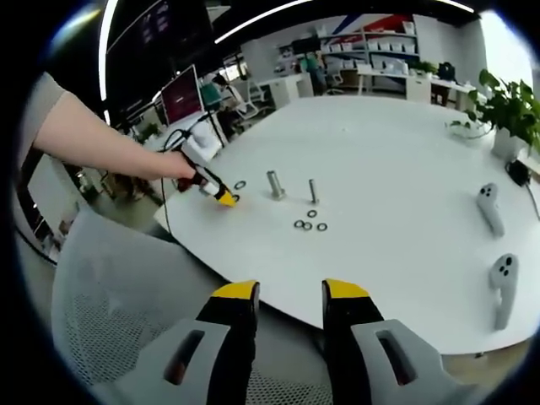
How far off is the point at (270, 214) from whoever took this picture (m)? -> 0.374 m
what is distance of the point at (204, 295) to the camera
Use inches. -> 11.1 in
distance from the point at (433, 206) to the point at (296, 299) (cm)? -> 31.4 cm
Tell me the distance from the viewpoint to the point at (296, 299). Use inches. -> 9.2 in
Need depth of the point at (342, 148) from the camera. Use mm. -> 489 mm
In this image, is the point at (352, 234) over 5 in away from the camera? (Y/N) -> Y
